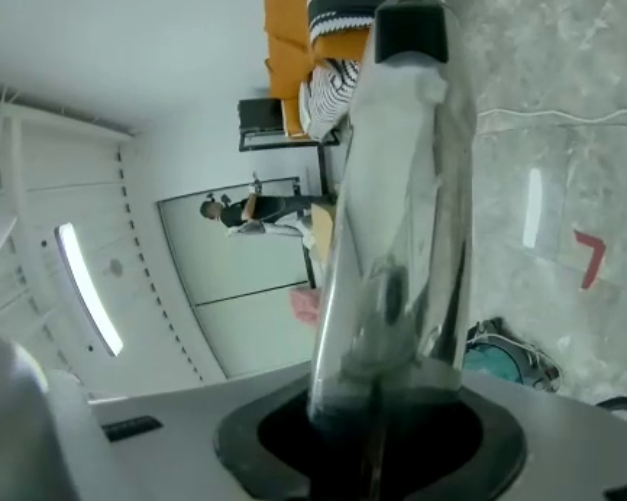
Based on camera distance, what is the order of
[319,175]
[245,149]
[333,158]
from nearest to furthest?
[245,149] < [333,158] < [319,175]

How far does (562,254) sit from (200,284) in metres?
4.122

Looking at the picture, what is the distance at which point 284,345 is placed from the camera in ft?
13.566

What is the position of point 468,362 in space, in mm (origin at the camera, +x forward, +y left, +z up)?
(571, -505, -392)

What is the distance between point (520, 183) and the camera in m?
0.472

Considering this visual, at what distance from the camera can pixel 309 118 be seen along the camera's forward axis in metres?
1.673

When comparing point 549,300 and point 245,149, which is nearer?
point 549,300

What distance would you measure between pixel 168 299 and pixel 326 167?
10.328 feet

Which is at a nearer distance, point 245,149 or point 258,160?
point 245,149

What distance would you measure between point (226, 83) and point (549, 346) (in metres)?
3.023

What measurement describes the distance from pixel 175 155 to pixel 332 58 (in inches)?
114.63

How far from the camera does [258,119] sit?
2.254 meters

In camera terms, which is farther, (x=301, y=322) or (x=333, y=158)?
(x=301, y=322)

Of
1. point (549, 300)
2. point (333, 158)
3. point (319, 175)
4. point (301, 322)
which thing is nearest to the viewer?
point (549, 300)

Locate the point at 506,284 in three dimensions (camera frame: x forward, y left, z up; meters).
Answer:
(0.591, -0.685, -0.127)

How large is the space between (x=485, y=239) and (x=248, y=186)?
3105mm

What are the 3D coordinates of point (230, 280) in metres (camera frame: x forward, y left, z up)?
(3.629, 1.360, -0.475)

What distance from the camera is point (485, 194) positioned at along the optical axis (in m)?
0.625

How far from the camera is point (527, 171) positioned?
0.437 meters

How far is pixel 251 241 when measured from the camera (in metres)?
3.492

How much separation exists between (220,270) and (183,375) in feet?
6.045

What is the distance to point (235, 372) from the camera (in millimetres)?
4132

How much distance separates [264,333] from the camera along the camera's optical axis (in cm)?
399.6
